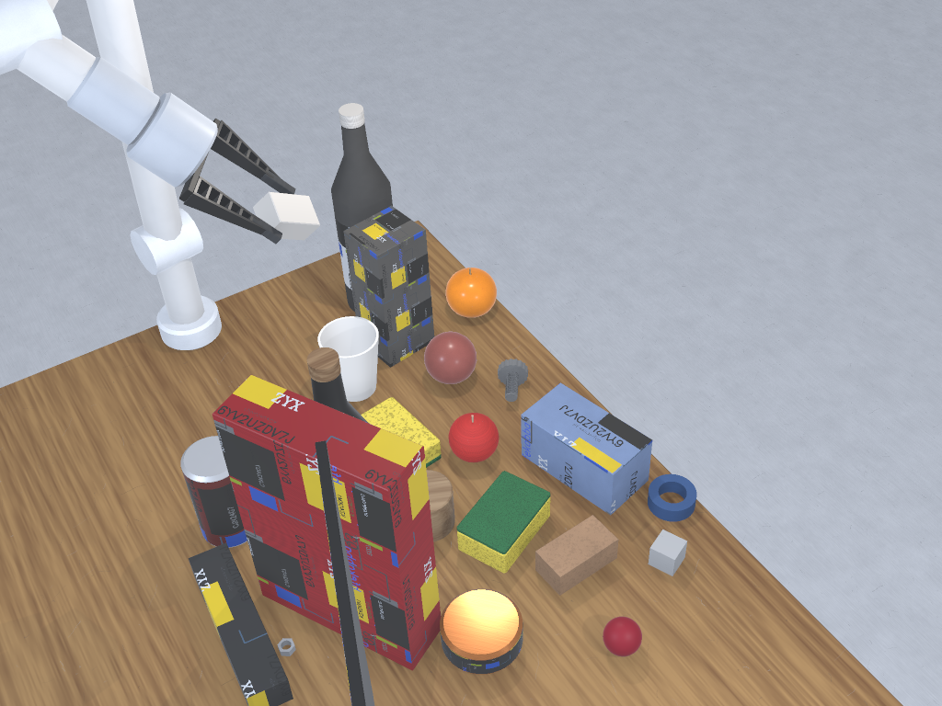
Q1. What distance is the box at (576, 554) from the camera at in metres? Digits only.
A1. 1.24

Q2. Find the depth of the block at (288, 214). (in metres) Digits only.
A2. 1.13

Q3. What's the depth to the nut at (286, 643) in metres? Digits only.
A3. 1.22

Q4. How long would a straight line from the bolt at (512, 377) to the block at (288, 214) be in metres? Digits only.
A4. 0.43

